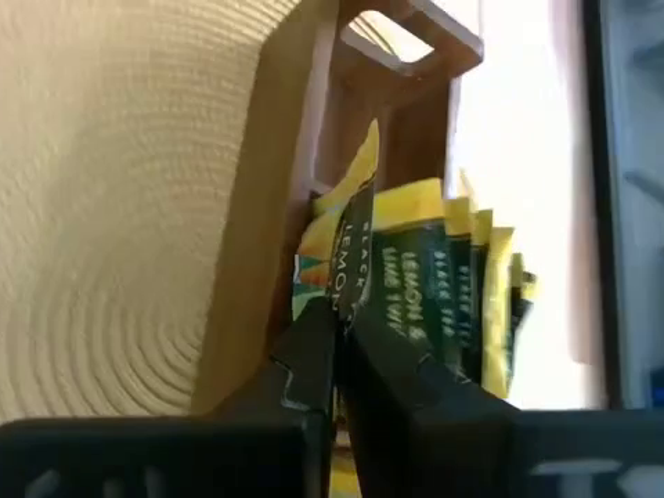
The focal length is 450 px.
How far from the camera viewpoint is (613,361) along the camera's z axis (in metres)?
0.342

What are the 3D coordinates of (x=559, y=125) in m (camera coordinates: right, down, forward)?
(0.176, -0.096, 0.360)

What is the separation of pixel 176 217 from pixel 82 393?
69 millimetres

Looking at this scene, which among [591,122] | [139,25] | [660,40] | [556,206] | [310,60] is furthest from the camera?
[660,40]

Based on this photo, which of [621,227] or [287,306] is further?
[621,227]

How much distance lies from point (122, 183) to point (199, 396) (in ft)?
0.267

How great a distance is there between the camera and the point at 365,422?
80mm

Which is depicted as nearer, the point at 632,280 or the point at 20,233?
the point at 20,233

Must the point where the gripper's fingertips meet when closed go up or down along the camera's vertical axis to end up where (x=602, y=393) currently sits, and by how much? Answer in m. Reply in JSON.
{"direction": "down", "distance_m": 0.087}

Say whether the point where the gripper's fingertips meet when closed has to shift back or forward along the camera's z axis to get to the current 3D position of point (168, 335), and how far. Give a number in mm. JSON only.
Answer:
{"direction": "forward", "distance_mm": 50}

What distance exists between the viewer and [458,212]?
13.0 centimetres

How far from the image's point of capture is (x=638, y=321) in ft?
1.198

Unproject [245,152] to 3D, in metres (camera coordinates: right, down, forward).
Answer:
(-0.035, -0.039, 0.180)

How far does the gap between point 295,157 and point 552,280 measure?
253 mm

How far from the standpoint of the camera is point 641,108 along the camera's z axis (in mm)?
2756

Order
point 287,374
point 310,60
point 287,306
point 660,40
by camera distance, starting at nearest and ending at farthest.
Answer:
point 287,374
point 287,306
point 310,60
point 660,40

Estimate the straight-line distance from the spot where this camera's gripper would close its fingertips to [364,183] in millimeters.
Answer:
35

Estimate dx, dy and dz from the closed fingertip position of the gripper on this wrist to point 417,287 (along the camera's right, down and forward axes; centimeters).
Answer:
(2.0, -0.8, 1.1)

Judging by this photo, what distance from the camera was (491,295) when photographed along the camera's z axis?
12.0cm

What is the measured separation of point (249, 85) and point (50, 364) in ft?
0.443

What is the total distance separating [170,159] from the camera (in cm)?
17.0

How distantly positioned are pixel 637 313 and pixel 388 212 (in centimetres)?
32.8

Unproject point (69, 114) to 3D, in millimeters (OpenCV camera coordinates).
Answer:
(-92, -47, 150)

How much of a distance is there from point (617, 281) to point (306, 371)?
1.185 ft

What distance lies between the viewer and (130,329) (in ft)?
0.504

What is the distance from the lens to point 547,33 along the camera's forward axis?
1.208 feet

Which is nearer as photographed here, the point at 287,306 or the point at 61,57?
the point at 287,306
